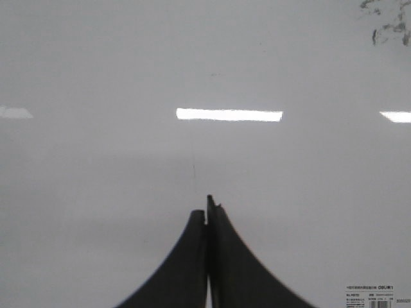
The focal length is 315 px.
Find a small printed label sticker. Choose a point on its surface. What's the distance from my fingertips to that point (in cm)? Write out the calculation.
Where the fingertips would meet: at (211, 233), depth ≈ 11.7 cm
Small printed label sticker: at (377, 296), depth ≈ 30.2 cm
Ahead = object depth - fingertip depth = 30.2 - 11.7 = 18.5 cm
Right of the fingertips ≈ 16.2 cm
Down from the fingertips ≈ 11.0 cm
Total distance = sqrt(ahead^2 + right^2 + down^2) = sqrt(18.5^2 + 16.2^2 + 11.0^2) = 26.9 cm
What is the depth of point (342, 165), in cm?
30.8
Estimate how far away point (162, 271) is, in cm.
7.5
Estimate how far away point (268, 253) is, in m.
0.317
